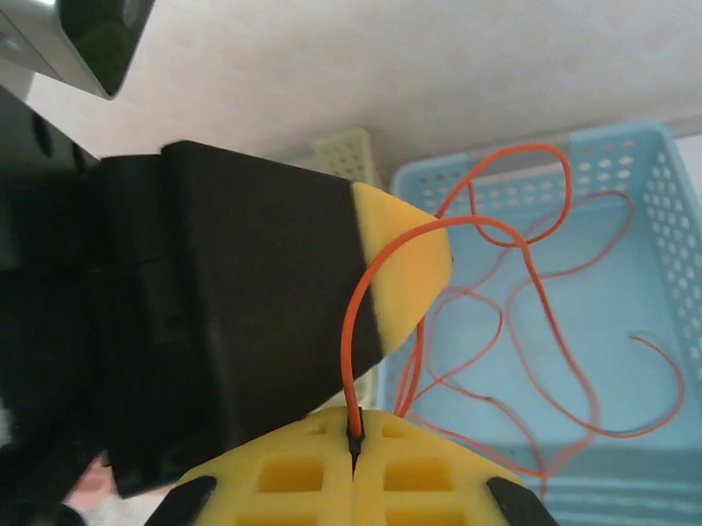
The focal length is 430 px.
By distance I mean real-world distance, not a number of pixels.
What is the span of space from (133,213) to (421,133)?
424 millimetres

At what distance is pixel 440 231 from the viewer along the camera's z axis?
0.11m

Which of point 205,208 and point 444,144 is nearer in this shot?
point 205,208

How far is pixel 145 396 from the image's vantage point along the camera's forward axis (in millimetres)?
77

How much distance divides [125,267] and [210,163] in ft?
0.08

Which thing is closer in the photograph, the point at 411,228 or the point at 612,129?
the point at 411,228

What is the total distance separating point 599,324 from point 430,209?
0.17 meters

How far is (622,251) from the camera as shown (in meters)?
0.36

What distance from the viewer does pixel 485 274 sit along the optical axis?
15.49 inches

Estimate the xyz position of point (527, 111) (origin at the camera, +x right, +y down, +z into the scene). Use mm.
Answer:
(175, -155, 429)

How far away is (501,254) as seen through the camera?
0.40 meters

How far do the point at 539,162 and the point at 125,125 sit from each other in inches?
16.80

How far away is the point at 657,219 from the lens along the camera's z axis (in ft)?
1.09

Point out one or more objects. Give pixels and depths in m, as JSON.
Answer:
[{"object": "blue basket", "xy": [664, 208], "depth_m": 0.319}]

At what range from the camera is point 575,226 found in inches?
15.13

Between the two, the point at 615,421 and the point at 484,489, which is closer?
the point at 484,489

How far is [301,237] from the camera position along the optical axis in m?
0.08

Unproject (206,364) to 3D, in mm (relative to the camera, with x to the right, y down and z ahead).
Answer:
(-26, 17, 77)
